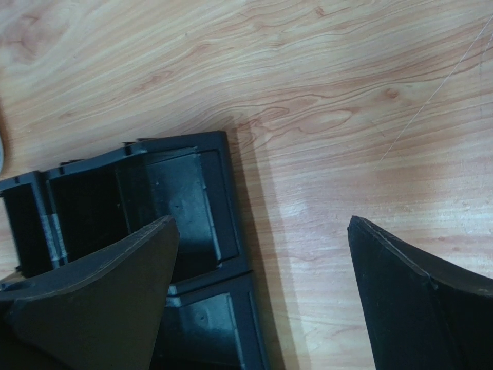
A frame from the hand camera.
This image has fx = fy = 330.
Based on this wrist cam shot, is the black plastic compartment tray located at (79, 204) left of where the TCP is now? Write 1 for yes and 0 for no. 1
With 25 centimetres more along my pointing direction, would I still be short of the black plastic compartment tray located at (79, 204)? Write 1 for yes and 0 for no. 0
